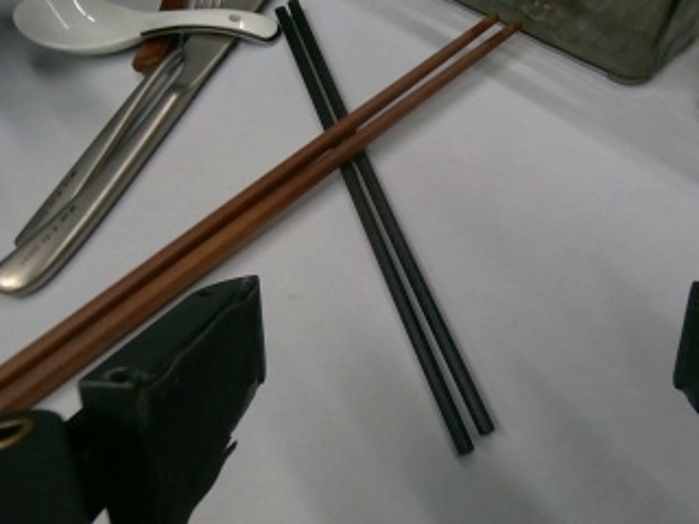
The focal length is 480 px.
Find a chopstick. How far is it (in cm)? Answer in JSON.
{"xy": [25, 378], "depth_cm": 14.7}
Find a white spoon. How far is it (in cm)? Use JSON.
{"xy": [75, 27], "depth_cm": 24.6}
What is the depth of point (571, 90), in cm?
19.3
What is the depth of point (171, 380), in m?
0.06
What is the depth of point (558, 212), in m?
0.16
